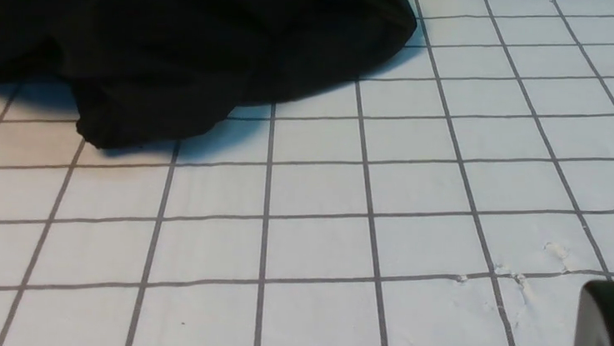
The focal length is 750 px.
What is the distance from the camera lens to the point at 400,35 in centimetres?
44.8

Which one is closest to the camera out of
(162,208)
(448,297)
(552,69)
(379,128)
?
(448,297)

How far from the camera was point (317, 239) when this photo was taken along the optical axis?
326mm

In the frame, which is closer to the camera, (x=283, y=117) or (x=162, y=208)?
(x=162, y=208)

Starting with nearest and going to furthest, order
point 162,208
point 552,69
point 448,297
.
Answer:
1. point 448,297
2. point 162,208
3. point 552,69

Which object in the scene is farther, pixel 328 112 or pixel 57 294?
pixel 328 112

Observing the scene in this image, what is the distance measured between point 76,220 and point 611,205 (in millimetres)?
240

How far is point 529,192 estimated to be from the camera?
34.9cm

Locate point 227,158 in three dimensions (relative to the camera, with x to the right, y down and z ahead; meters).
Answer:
(-0.039, -0.007, 0.372)

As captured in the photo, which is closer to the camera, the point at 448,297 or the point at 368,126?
the point at 448,297

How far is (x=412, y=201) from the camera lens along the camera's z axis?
13.57 inches

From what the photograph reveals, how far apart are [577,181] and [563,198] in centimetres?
1.7

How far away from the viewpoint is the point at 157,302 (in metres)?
0.30

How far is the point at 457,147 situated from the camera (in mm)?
377

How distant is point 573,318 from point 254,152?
170 millimetres

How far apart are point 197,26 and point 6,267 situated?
13.8 cm

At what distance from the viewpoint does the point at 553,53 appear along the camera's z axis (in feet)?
1.48

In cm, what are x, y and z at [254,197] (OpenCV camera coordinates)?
(-2.4, 1.1, 34.9)

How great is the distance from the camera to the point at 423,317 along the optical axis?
28.9cm

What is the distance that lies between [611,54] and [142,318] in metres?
0.32

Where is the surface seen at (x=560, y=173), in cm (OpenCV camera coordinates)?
(12.3, 0.1, 36.0)

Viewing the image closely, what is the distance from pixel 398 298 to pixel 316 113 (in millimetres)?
137

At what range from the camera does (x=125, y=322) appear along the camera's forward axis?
0.29 metres
